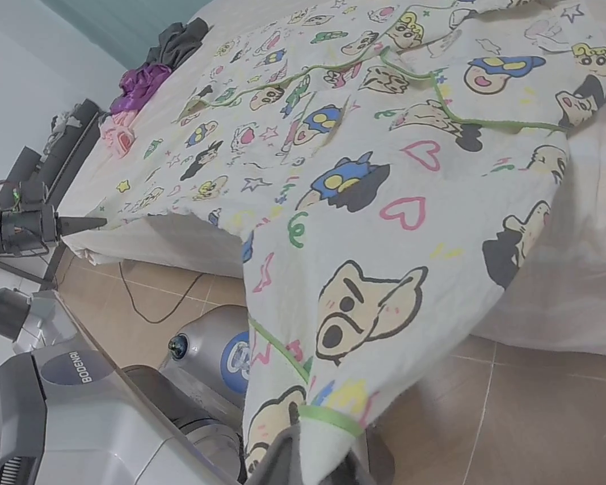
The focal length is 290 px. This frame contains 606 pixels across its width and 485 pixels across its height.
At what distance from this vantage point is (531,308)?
8.40 inches

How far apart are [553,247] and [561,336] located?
14.4 cm

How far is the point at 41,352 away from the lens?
0.780 feet

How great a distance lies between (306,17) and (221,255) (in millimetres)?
414

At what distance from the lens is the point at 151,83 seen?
2.443ft

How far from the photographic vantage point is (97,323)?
4.241 ft

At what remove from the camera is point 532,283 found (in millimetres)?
191

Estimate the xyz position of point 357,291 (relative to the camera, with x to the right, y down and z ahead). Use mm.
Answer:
(19, 17, 101)

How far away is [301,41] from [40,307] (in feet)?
1.986

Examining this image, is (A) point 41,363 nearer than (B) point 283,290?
No

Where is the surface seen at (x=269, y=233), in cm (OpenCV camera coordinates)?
(-1.9, -0.5, 16.6)

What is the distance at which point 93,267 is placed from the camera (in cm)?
163.5

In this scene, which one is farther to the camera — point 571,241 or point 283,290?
point 571,241

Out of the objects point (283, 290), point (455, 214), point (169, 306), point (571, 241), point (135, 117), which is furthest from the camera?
point (169, 306)

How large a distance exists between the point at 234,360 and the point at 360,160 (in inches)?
14.13

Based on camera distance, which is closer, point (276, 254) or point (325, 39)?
point (276, 254)

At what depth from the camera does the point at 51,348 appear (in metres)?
0.253

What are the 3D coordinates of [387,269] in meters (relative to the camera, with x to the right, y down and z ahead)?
(0.030, 0.009, 0.102)

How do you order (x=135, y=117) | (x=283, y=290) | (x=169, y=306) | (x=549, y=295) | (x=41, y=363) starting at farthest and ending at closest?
1. (x=169, y=306)
2. (x=135, y=117)
3. (x=41, y=363)
4. (x=549, y=295)
5. (x=283, y=290)

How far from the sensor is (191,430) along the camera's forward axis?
0.826 feet

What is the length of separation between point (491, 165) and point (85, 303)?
2.000m

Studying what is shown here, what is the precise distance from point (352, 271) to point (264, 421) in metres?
0.068

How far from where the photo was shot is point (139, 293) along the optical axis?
1.170 metres
